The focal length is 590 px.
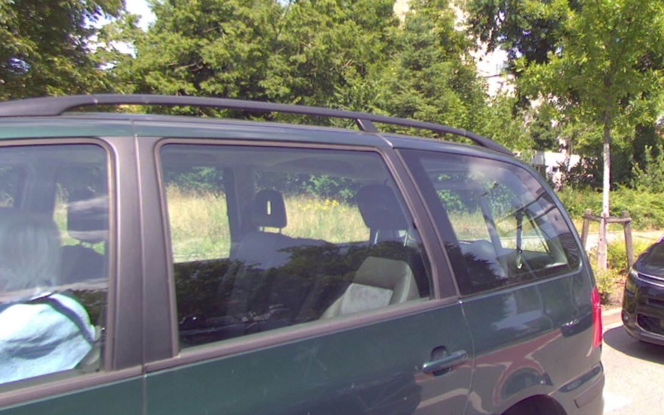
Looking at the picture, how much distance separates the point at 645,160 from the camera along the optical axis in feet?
80.0

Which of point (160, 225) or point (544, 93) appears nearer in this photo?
point (160, 225)

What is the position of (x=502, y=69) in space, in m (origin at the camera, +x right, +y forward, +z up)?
(2.60, 8.75, 2.01)

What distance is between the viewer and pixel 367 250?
11.8ft

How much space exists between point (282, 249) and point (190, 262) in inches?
23.9

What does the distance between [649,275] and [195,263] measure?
13.8 feet

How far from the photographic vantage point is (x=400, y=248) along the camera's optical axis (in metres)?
3.80

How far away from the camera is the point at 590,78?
8216mm

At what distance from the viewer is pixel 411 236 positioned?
377cm

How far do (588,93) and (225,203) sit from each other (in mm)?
8024

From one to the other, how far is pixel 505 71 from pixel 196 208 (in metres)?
7.86

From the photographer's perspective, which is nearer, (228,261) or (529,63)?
(228,261)

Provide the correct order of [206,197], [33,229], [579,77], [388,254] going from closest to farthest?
[206,197], [33,229], [388,254], [579,77]

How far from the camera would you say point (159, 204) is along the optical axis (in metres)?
1.69

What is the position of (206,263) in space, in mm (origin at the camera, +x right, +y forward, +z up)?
(-643, 3207, -277)

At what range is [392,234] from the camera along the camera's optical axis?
373cm

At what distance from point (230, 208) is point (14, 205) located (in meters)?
0.56

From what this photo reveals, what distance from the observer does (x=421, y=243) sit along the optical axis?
12.0 ft

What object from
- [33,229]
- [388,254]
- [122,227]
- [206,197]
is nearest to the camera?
[206,197]

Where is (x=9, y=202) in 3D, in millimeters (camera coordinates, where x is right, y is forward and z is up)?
(-794, 1590, 12)

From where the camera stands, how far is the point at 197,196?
172cm

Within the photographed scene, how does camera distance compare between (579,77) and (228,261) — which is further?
(579,77)

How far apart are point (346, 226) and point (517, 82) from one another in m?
7.29
